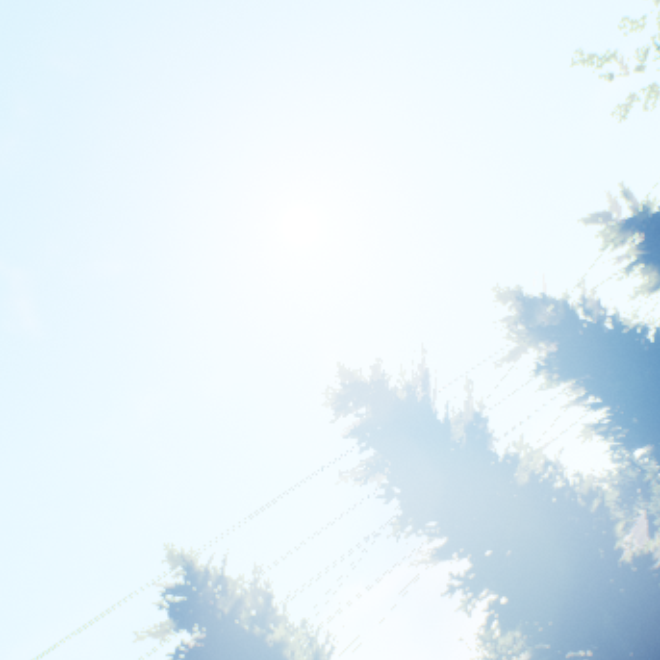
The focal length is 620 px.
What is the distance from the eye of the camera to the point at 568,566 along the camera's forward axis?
10.4 meters

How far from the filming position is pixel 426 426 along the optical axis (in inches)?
526

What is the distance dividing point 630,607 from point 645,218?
42.8 feet

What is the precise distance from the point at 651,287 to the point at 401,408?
1037cm

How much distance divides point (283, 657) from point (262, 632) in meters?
0.97

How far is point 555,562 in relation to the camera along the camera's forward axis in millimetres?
10208

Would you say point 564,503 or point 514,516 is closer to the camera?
point 564,503

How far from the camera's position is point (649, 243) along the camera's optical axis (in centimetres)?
1825

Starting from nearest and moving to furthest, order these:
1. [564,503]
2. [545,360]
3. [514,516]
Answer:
[564,503] < [514,516] < [545,360]

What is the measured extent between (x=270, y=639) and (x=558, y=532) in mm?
5995

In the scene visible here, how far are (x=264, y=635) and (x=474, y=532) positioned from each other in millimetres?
4649

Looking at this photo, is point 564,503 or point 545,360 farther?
point 545,360

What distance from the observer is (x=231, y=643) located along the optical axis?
32.3ft

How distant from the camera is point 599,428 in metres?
14.4

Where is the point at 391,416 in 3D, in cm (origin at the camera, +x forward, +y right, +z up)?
(1294, 136, -194)

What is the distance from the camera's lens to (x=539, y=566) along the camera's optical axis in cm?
1070

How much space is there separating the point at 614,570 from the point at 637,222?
12212 millimetres

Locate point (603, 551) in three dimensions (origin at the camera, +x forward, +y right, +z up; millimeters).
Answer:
(11065, 5335, -4327)

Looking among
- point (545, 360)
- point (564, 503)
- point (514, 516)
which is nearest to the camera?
point (564, 503)

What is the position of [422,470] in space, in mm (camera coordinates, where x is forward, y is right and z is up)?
(11584, 1834, -2801)

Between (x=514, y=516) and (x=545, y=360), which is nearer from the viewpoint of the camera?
(x=514, y=516)

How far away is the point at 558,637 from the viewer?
10.4 meters

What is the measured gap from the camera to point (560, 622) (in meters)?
10.3
